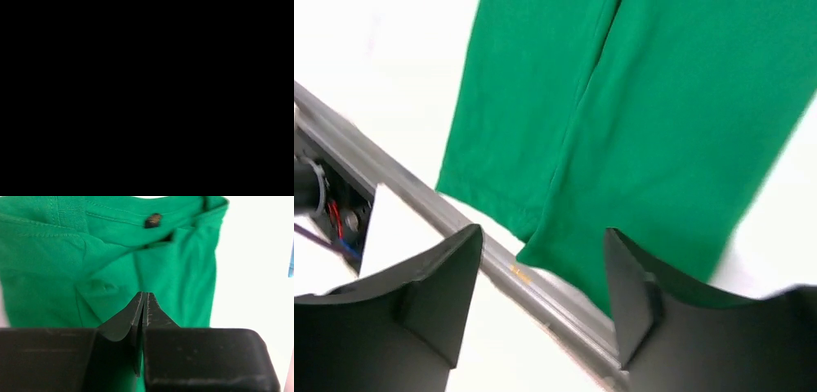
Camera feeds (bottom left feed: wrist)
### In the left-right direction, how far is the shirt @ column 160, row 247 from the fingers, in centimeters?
1.5 cm right.

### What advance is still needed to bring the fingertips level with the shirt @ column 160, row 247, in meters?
0.080 m.

